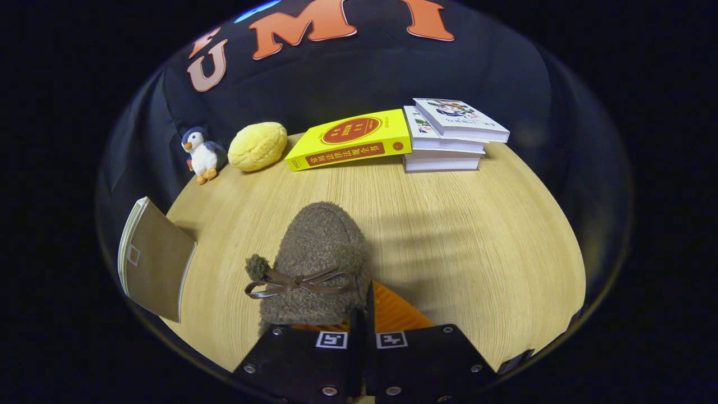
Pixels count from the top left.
Of the wooden table at pixel column 477, row 247 and the spot at column 293, row 333, which has the smaller depth?
Answer: the spot at column 293, row 333
Of the spot at column 493, row 317 and the yellow book at pixel column 350, row 140, which has the smaller depth?
Answer: the spot at column 493, row 317
Of the spot at column 439, row 124 and the spot at column 333, row 148, which has the smaller depth?
Answer: the spot at column 439, row 124
Of the spot at column 279, row 142 and the spot at column 441, row 213, which has the smaller depth?
Answer: the spot at column 441, row 213
Please determine how far apart the spot at column 333, row 148 and the yellow book at pixel column 350, row 140 are.
Answer: 0.036 m
So how far away from us is the spot at column 483, row 171 in this picture?
Answer: 0.300 m
how far apart the spot at column 493, row 317 and the wooden table at pixel column 477, row 247
Answer: 0.113 m
What's the 3D distance the spot at column 483, row 171 to the spot at column 441, row 213?
Answer: 0.157 m
